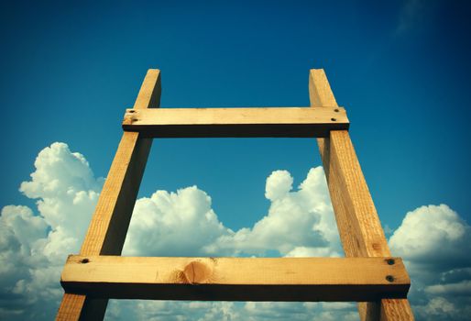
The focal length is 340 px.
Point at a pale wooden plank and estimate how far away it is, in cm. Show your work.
Location: (236, 278)
Opposite edges: (63, 275), (407, 281)
Span in pixels = √((407 - 63)² + (281 - 275)²) = 344 px
Physical span ≈ 48.7 cm
Depth = focal length · physical span / span in pixels = 340 · 48.7 / 344 = 48.1 cm
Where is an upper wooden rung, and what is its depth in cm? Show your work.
Location: (236, 121)
Opposite edges: (123, 123), (348, 121)
Span in pixels = √((348 - 123)² + (123 - 121)²) = 225 px
Physical span ≈ 49.3 cm
Depth = focal length · physical span / span in pixels = 340 · 49.3 / 225 = 74.5 cm
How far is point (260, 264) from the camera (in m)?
0.484
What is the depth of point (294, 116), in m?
0.732
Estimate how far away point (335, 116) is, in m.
0.713
